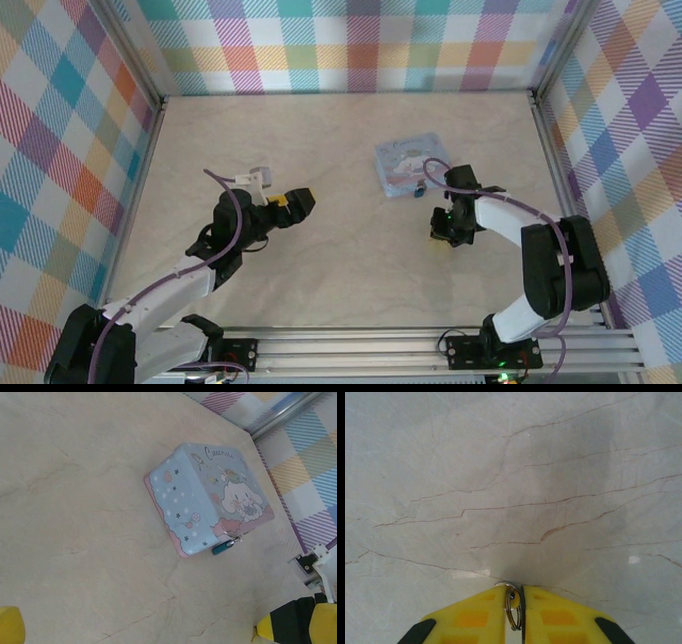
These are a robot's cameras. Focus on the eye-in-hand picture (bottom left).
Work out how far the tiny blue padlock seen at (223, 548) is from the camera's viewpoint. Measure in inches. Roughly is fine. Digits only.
17
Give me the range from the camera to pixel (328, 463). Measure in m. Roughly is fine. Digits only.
0.74
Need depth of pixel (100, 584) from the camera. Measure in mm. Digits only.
270
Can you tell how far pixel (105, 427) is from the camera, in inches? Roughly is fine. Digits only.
15
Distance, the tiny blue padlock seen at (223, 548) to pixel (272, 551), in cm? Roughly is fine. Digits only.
20
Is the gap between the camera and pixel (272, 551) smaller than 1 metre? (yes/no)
Yes.
